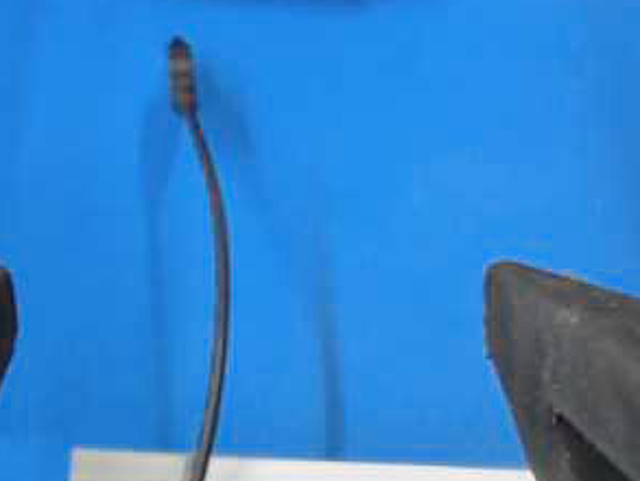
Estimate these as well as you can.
Prompt: distance from camera to the spot at pixel column 138, row 329?
A) 15.1 inches B) 7.8 inches C) 4.0 inches D) 29.2 inches
Response: A

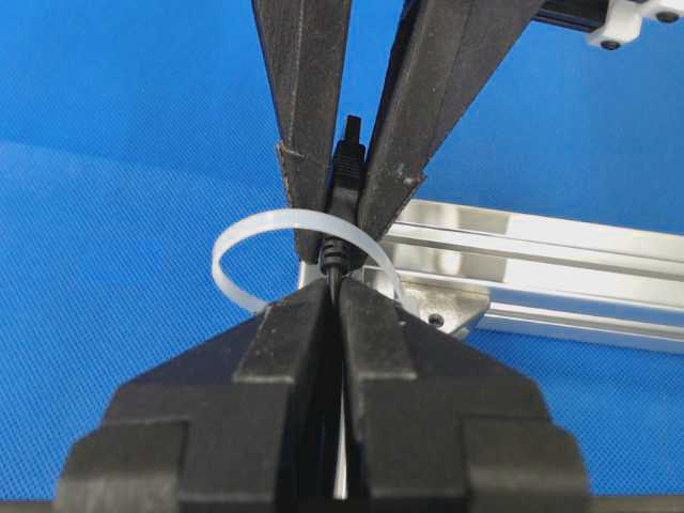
Prompt: distance from camera to the plug seen at column 344, row 176?
A) 3.0 inches B) 6.1 inches C) 4.2 inches
Response: B

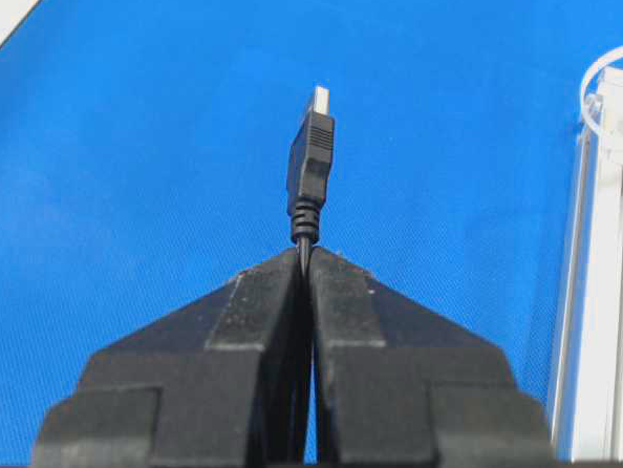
Prompt: distance from camera to the spot at pixel column 322, row 177?
A) 3.2 inches B) 10.1 inches C) 5.7 inches
Response: C

